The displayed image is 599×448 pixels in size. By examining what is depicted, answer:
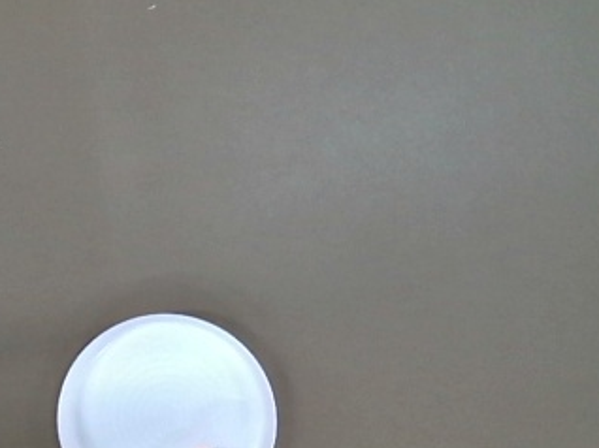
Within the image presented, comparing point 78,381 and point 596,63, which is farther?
point 596,63

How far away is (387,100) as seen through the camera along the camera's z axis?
2.025ft

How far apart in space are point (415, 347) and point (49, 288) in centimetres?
31.3

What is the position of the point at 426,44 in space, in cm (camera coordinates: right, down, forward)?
(9.9, -14.2, 61.9)

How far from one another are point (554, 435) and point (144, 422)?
13.76 inches

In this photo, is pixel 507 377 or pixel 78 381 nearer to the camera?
pixel 78 381

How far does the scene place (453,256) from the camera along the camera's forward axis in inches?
24.55

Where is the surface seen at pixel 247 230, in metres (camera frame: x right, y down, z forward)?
(-0.044, 0.006, 0.610)

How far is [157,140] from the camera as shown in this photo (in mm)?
603

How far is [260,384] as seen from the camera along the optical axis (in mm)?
600

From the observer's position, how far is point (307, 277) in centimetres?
61.4

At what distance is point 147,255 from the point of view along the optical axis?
0.603 m

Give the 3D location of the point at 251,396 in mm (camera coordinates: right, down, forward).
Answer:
(-41, 145, 602)

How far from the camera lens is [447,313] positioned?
0.624 m

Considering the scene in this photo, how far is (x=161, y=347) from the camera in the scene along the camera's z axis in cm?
59.4

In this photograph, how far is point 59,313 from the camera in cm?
59.7

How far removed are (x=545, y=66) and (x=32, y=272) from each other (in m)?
0.452

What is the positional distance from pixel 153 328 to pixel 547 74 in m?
0.379

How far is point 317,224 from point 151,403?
8.05 inches

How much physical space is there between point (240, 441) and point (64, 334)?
0.175 metres
